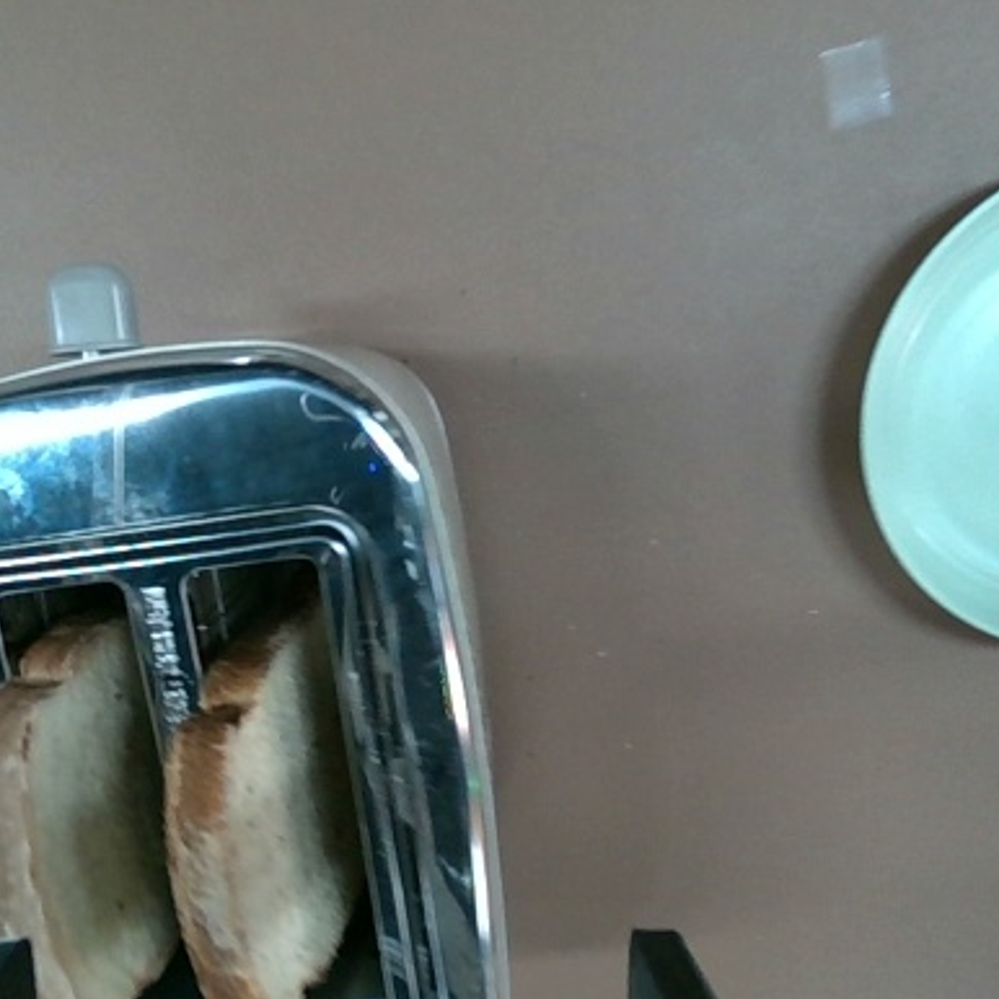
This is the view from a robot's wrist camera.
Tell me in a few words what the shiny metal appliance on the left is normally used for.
Toasting bread
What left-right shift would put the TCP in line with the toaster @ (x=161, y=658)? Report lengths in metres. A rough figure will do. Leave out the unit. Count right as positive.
-0.05
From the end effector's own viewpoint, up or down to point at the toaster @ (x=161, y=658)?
up
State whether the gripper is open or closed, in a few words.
The gripper is open.
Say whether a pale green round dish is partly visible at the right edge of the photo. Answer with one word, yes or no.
Yes
